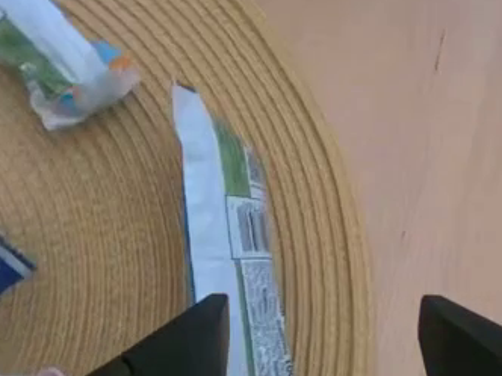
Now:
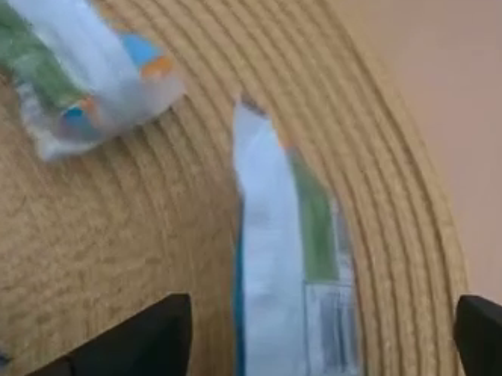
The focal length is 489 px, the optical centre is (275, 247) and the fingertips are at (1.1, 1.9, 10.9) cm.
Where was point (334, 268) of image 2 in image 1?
[247, 188]
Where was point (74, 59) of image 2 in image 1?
[63, 62]
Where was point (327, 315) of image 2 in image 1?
[243, 216]
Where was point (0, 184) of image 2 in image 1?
[16, 151]
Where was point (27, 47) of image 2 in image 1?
[32, 56]
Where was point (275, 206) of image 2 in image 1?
[204, 149]
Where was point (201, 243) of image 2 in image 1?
[160, 186]
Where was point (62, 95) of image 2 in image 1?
[57, 86]
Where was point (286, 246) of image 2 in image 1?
[212, 174]
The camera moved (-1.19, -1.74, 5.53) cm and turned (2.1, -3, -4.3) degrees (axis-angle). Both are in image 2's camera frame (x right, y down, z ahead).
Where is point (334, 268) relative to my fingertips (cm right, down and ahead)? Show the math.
Match in image 1: (247, 188)
Lens distortion: small
Corrected for the turn = (247, 188) rotated by (-2.1, 3, 4.3) degrees = (276, 205)
Parallax in y = 205 - 268 = -63 px
Pixels from centre = 205 - 247 = -42 px
Depth = (focal length * move down - pixels from centre * move ahead) / parallax = (489 * (-1.74) - (-42) * 5.53) / (-63) = (-850.86 - (-232.26)) / (-63) = -618.6 / (-63) = 9.8 cm
Right of the camera = (x - centre x) * depth / focal length = (334 - 275) * 9.8 / 489 = 1.2 cm
Down from the camera = (y - centre y) * depth / focal length = (268 - 247) * 9.8 / 489 = 0.4 cm
From the fingertips = (right, down, depth) - fingertips = (1.2, 0.4, 9.8) - (1.1, 1.9, 10.9) = (0.1, -1.5, -1.1) cm
Would closing now pinch that exact spot? maybe
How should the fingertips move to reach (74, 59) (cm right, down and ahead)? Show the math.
Match in image 1: (63, 62)
Lens distortion: small
Corrected for the turn = (63, 62) rotated by (-2.1, 3, 4.3) degrees = (109, 72)
Parallax in x = 109 - 74 = 35 px
Pixels from centre = 109 - 275 = -166 px
Depth = (focal length * move right - pixels from centre * move ahead) / parallax = (489 * (-1.19) - (-166) * 5.53) / 35 = (-581.91 - (-917.98)) / 35 = 336.07 / 35 = 9.6 cm
Right of the camera = (x - centre x) * depth / focal length = (74 - 275) * 9.6 / 489 = -3.9 cm
Down from the camera = (y - centre y) * depth / focal length = (59 - 247) * 9.6 / 489 = -3.7 cm
From the fingertips = (right, down, depth) - fingertips = (-3.9, -3.7, 9.6) - (1.1, 1.9, 10.9) = (-5.0, -5.6, -1.3) cm
Would closing now pinch that exact spot? no
